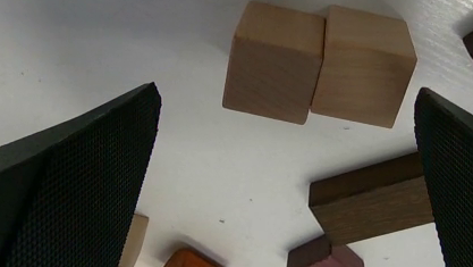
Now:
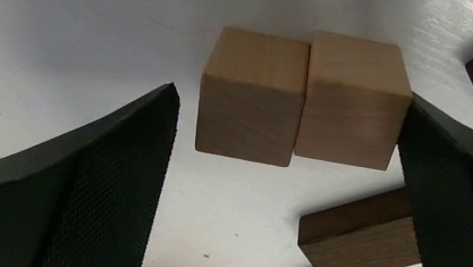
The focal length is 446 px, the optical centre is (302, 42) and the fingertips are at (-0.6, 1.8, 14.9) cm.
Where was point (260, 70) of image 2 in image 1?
[283, 35]
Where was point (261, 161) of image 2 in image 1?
[280, 119]
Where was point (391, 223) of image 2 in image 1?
[395, 185]
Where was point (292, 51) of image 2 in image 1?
[310, 22]
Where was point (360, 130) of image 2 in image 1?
[371, 88]
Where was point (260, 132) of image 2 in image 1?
[281, 90]
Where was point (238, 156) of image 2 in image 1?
[260, 113]
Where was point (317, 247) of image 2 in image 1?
[326, 208]
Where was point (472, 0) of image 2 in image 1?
out of view
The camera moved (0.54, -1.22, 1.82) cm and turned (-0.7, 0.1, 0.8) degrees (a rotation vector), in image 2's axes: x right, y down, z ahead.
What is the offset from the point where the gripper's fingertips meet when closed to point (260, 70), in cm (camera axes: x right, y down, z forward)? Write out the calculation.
Same point in image 1: (283, 35)
Lens distortion: small
Corrected for the turn = (283, 35) rotated by (0.7, -0.1, -0.8) degrees = (282, 30)
Shift in y = 30 − 70 = -40 px
Pixels from centre = 30 − 42 = -12 px
Depth = (focal length × move down − pixels from centre × move ahead) / shift = (446 × (-1.22) − (-12) × 1.82) / (-40) = (-544.12 − (-21.84)) / (-40) = -522.28 / (-40) = 13.1 cm
Right of the camera = (x − centre x) × depth / focal length = (260 − 302) × 13.1 / 446 = -1.2 cm
Down from the camera = (y − centre y) × depth / focal length = (70 − 42) × 13.1 / 446 = 0.8 cm
From the fingertips = (right, down, depth) − fingertips = (-1.2, 0.8, 13.1) − (-0.6, 1.8, 14.9) = (-0.6, -1.0, -1.8) cm
Between the fingers? no
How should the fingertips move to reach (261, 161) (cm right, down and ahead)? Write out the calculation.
Same point in image 1: (280, 119)
Lens distortion: small
Corrected for the turn = (280, 119) rotated by (0.7, -0.1, -0.8) degrees = (280, 114)
Shift in y = 114 − 161 = -47 px
Pixels from centre = 114 − 42 = 72 px
Depth = (focal length × move down − pixels from centre × move ahead) / shift = (446 × (-1.22) − 72 × 1.82) / (-47) = (-544.12 − 131.04) / (-47) = -675.16 / (-47) = 14.4 cm
Right of the camera = (x − centre x) × depth / focal length = (261 − 302) × 14.4 / 446 = -1.3 cm
Down from the camera = (y − centre y) × depth / focal length = (161 − 42) × 14.4 / 446 = 3.8 cm
From the fingertips = (right, down, depth) − fingertips = (-1.3, 3.8, 14.4) − (-0.6, 1.8, 14.9) = (-0.7, 2.0, -0.5) cm
Between the fingers? yes
